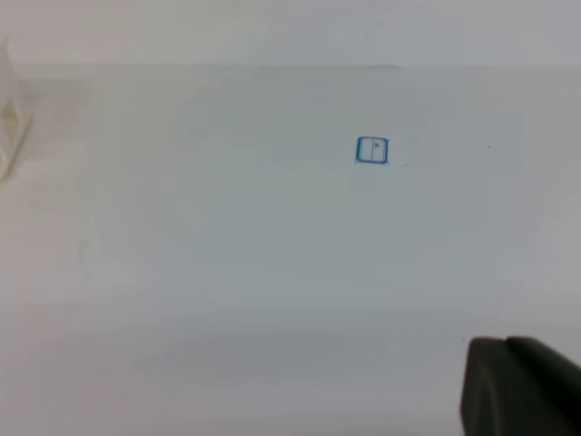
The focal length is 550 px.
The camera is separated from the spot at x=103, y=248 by 0.332 meters.
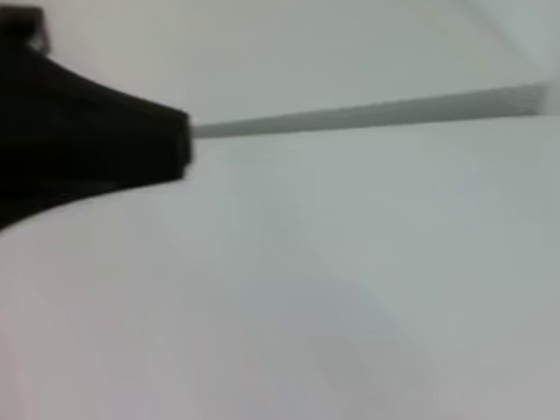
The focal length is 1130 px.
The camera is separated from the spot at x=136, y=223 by 0.517 meters.
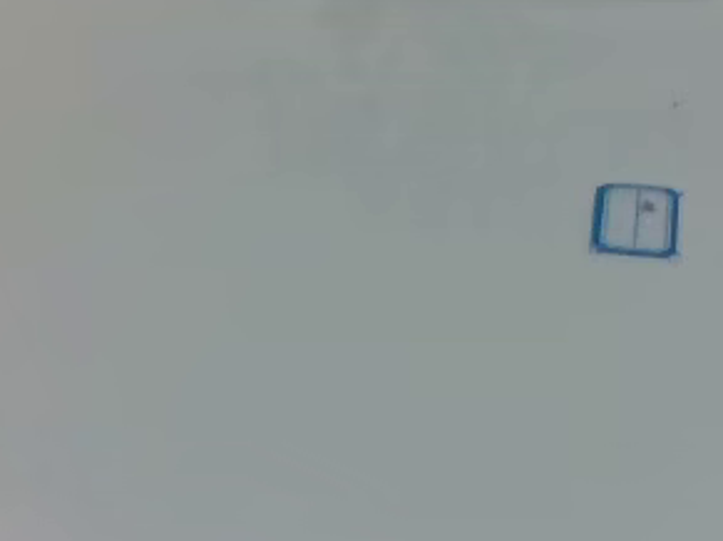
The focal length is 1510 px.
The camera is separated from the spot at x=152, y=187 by 0.409 meters.
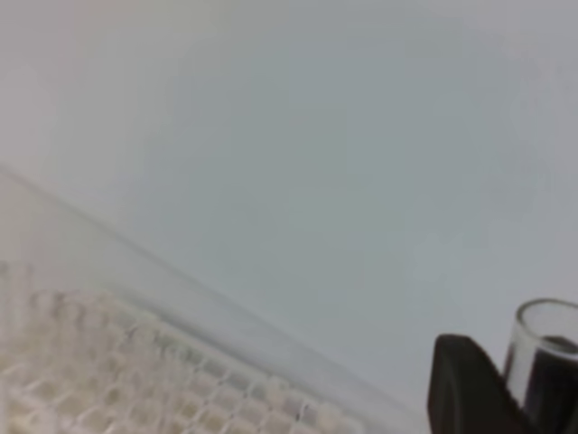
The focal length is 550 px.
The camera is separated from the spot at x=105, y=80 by 0.308 meters.
